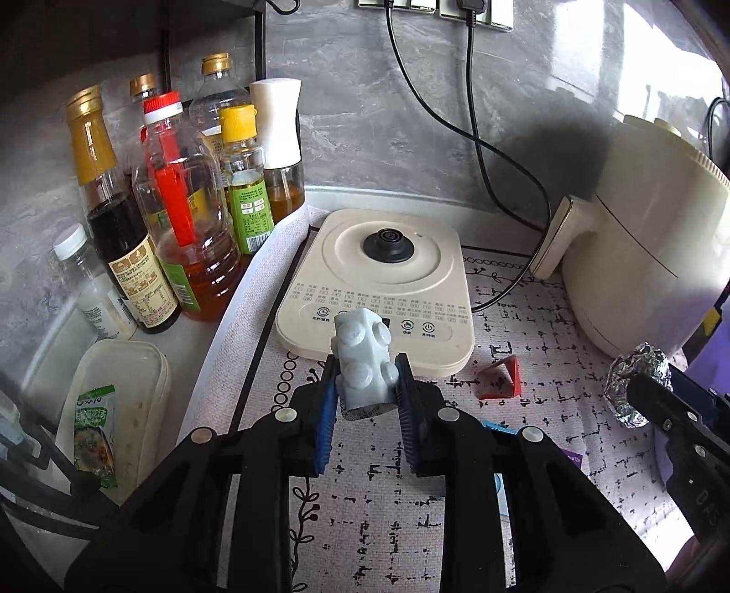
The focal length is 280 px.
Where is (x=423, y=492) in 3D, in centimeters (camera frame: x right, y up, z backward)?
(4.1, -14.0, -15.7)

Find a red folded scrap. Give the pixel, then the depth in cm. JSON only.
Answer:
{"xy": [499, 381], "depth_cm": 22.3}

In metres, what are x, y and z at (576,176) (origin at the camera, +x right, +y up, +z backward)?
(0.308, 0.168, -0.294)

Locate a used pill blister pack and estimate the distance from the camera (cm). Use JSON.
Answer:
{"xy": [362, 360], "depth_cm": 10.1}

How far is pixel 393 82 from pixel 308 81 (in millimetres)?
104

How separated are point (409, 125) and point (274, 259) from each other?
22.9 cm

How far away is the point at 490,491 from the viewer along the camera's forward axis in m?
0.05

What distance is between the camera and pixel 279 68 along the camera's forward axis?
253 millimetres

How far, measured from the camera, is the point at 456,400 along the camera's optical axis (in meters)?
0.21

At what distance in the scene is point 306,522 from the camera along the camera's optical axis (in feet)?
0.45

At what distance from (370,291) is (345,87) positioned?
0.25 m

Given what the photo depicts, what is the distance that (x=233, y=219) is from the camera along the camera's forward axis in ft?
0.88

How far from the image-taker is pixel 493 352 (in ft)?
0.81

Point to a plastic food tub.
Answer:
(119,405)

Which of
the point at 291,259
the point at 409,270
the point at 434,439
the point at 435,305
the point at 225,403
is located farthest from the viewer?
the point at 291,259

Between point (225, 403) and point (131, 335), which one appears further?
point (131, 335)

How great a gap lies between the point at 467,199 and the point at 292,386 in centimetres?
32.0

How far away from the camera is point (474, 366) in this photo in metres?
0.23

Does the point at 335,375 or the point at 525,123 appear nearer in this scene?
the point at 335,375

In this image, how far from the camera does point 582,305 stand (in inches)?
10.02
